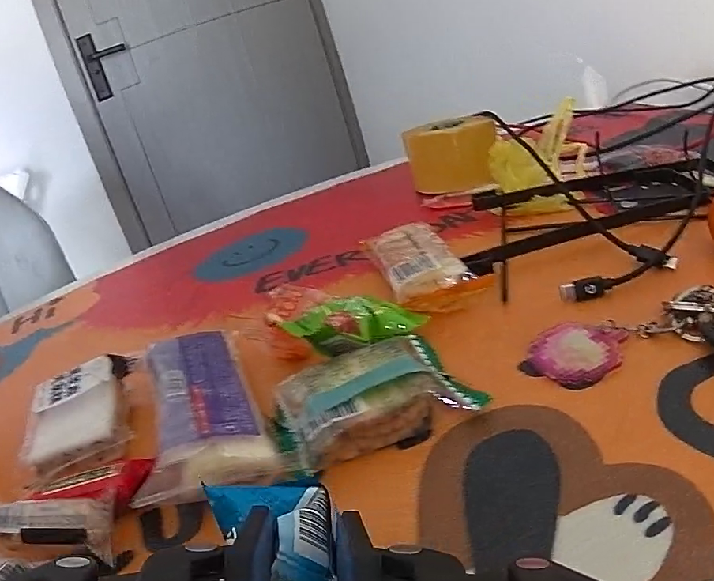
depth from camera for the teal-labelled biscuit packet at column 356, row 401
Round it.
0.23 m
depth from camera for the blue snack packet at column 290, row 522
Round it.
0.13 m
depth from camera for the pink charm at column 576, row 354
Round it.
0.25 m
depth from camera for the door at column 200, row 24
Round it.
1.75 m
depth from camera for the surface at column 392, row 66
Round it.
1.54 m
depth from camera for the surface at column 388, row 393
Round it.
0.23 m
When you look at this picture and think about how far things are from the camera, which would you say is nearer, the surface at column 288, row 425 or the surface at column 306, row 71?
the surface at column 288, row 425
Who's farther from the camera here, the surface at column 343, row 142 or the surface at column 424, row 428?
the surface at column 343, row 142
